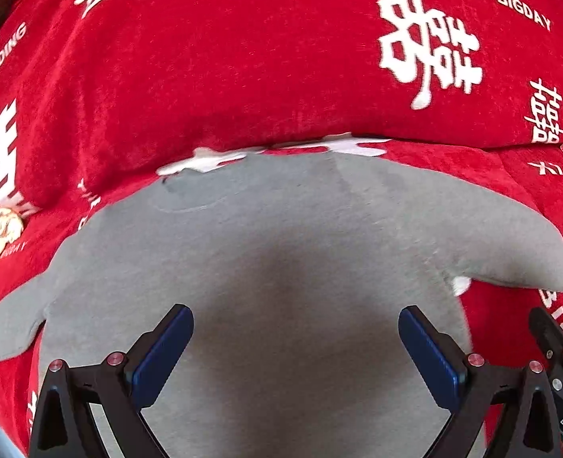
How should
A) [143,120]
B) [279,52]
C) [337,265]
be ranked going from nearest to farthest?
1. [337,265]
2. [279,52]
3. [143,120]

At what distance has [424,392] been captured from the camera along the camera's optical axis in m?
0.11

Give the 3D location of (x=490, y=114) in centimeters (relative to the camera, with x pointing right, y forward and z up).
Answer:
(33.2, 25.7, 19.0)

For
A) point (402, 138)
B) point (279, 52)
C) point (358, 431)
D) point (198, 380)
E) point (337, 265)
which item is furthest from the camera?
point (402, 138)

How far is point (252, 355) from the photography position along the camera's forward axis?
0.484 ft

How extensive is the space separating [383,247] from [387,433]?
140mm

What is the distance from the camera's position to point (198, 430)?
11.6 centimetres

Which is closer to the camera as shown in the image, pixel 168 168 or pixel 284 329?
pixel 284 329

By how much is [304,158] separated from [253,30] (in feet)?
0.56

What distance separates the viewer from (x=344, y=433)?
0.348 feet

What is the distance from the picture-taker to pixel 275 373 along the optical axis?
0.14 metres

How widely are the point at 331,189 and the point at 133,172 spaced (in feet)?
1.00

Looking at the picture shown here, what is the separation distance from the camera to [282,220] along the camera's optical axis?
8.82 inches

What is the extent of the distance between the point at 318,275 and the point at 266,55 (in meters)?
0.24

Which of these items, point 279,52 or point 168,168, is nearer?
point 279,52

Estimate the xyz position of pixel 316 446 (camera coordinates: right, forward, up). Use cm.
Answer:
(1.9, 10.4, -13.0)

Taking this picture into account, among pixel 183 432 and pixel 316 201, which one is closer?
pixel 183 432

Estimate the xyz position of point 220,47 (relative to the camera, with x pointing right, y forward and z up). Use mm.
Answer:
(-72, 221, 207)

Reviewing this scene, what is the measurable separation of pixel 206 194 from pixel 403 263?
21.4 centimetres

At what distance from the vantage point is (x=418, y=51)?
218mm

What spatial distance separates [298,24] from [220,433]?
38.1 centimetres

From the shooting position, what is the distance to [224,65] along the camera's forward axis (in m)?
0.23

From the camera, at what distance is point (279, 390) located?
130mm
